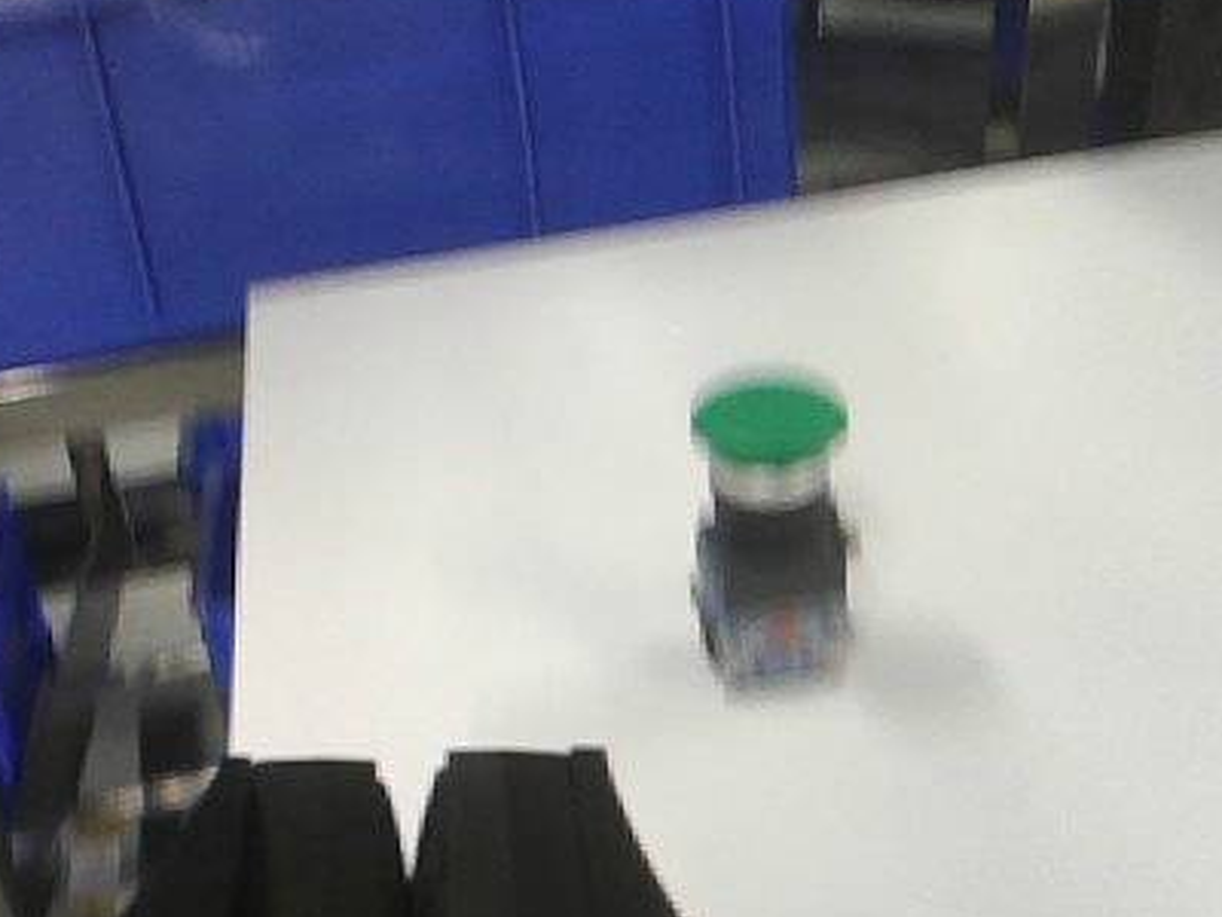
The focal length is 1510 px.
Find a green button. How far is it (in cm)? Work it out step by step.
Pixel: (765, 420)
Opposite edges: (695, 421), (844, 421)
Span in the image = 844 - 695 = 149 px
Physical span ≈ 3.5 cm
Depth = focal length · physical span / span in the image = 1510 · 3.5 / 149 = 35.5 cm
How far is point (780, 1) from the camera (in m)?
0.71
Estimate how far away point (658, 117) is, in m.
0.72
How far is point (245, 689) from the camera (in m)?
0.43
